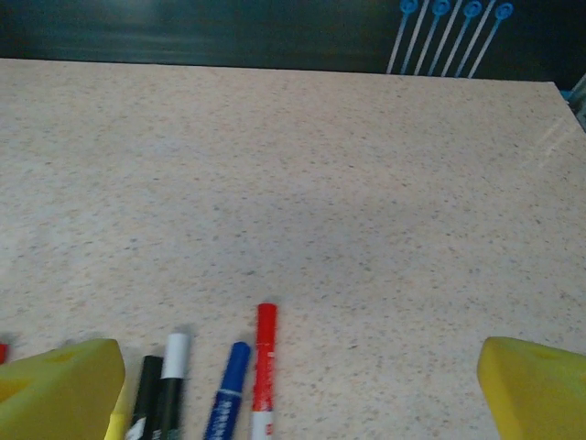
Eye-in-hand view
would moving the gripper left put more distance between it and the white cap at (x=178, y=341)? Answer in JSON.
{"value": false}
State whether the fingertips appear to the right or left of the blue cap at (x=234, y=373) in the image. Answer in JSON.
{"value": "right"}
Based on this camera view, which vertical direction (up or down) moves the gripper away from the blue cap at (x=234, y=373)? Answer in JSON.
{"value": "up"}
